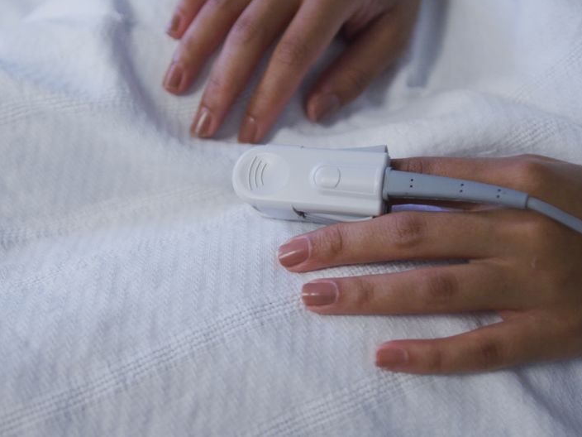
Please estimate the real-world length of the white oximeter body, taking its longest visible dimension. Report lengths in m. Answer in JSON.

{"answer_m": 0.054}

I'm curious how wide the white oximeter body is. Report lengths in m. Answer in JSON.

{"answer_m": 0.026}

